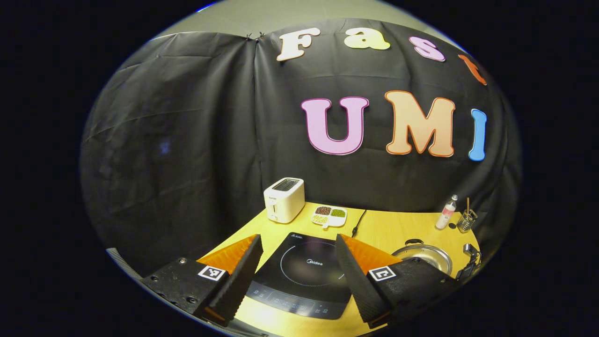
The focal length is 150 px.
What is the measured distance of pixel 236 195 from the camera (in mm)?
728

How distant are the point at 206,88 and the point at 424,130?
3.316 feet

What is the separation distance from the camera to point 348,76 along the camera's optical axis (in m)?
0.496

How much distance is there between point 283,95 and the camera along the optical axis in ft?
2.109

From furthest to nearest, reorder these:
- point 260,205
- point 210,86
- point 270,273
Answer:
point 260,205, point 210,86, point 270,273

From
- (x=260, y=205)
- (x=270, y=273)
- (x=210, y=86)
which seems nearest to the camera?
(x=270, y=273)

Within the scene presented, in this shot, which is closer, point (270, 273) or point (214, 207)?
point (270, 273)

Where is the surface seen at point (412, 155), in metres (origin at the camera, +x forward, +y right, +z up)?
(0.506, 0.479, 0.083)

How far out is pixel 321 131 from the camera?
634mm

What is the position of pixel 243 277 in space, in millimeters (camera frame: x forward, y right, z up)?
(76, -42, -87)

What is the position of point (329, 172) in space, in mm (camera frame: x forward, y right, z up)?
(684, 132, -2)

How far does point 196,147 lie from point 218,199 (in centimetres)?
29.7

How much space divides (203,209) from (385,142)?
875 millimetres

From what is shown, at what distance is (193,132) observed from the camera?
505 millimetres

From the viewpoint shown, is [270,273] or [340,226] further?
[340,226]

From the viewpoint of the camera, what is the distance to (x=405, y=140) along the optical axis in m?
0.496

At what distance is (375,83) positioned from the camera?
1.522ft

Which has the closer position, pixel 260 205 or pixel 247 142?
pixel 247 142

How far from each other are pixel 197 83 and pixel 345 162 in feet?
2.745

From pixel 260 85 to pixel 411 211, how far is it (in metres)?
1.099

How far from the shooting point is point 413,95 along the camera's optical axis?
41.1 cm

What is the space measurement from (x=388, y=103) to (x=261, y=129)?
622 mm

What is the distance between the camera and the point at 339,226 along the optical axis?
0.570 meters
